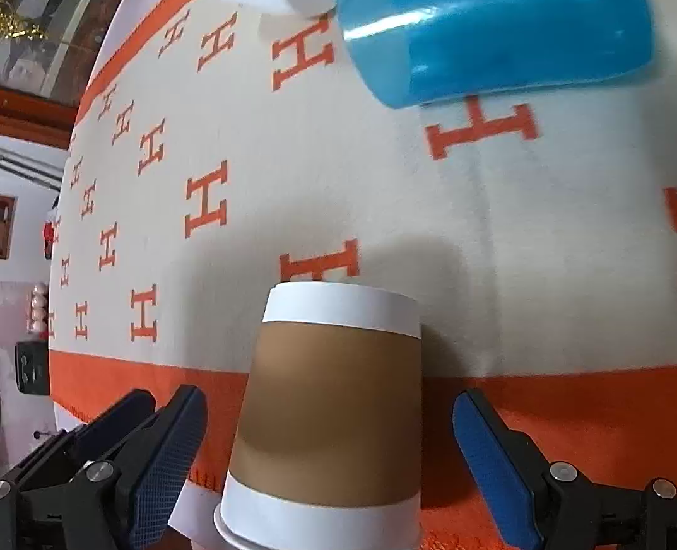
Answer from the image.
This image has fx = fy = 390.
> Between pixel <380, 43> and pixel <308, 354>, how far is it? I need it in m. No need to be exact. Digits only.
0.10
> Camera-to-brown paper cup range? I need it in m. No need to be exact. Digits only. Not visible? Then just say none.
0.10
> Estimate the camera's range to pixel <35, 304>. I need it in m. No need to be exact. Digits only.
1.13
